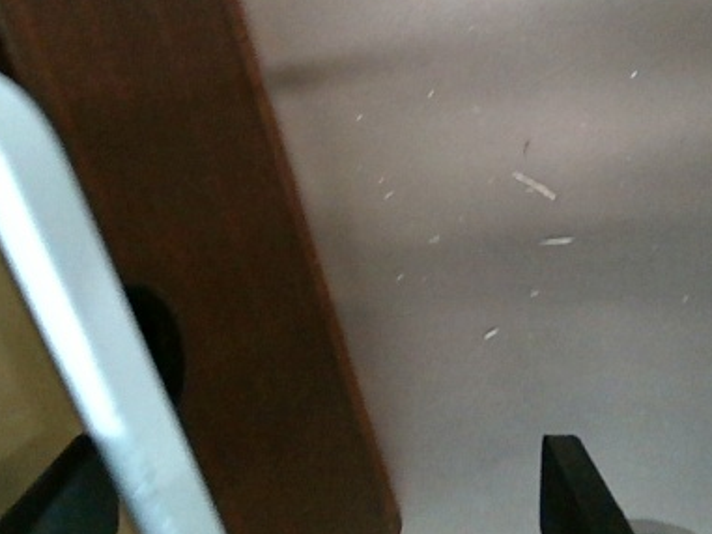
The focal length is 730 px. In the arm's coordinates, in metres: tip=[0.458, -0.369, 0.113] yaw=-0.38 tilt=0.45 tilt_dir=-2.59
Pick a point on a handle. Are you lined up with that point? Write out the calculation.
Handle: at (49, 294)
Going straight down, the gripper lands at: (430, 224)
Offset right in the picture ≈ -0.033 m
Offset up in the picture ≈ 0.063 m, ignoring height (the point only appears below the landing spot because of the viewpoint)
Picture right, in the arm's axes = (cos(yaw), sin(yaw)) = (cos(-0.38), sin(-0.38)) = (0.929, -0.371)
Picture up, in the arm's axes = (-sin(yaw), cos(yaw)) = (0.371, 0.929)
Move = offset right × picture right + offset up × picture up = -0.033 × (0.929, -0.371) + 0.063 × (0.371, 0.929) = (-0.007, 0.071) m
Goal = tip + move = (0.458, -0.369) + (-0.007, 0.071) = (0.451, -0.298) m
Length of the move = √((-0.007)² + 0.071²) = 0.071 m
Lined up (within 0.02 m)? 0.071 ≥ 0.02, so no
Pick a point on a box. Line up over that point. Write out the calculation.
Box: at (200, 223)
Going straight down, the gripper lands at: (430, 224)
Offset right in the picture ≈ -0.056 m
Offset up in the picture ≈ 0.027 m
Picture right, in the arm's axes = (cos(yaw), sin(yaw)) = (cos(-0.38), sin(-0.38)) = (0.929, -0.371)
Picture up, in the arm's axes = (-sin(yaw), cos(yaw)) = (0.371, 0.929)
Move = offset right × picture right + offset up × picture up = -0.056 × (0.929, -0.371) + 0.027 × (0.371, 0.929) = (-0.042, 0.046) m
Goal = tip + move = (0.458, -0.369) + (-0.042, 0.046) = (0.416, -0.323) m
Length of the move = √((-0.042)² + 0.046²) = 0.062 m
Lined up before the move (within 0.02 m)? 0.062 ≥ 0.02, so no
